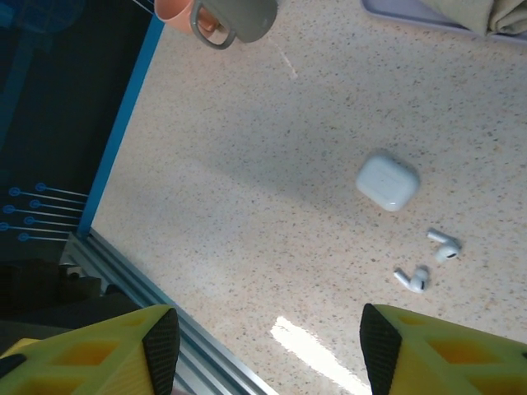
What is the position of the white earbud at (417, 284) relative to the gripper's fingertip point, as x, y, z in cm with camera axes x right, y down, z forward? (14.1, 4.3, 20.4)
